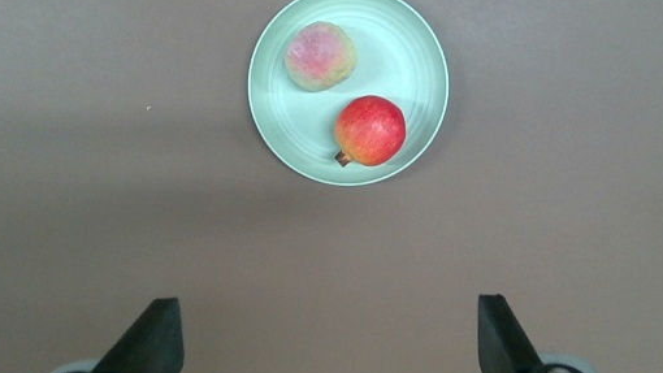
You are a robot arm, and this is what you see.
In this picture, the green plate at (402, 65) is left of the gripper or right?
right
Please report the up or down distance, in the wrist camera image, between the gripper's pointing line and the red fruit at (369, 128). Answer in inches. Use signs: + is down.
-0.5
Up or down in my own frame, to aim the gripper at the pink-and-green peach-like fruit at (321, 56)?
up
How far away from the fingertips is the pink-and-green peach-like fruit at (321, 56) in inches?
15.0
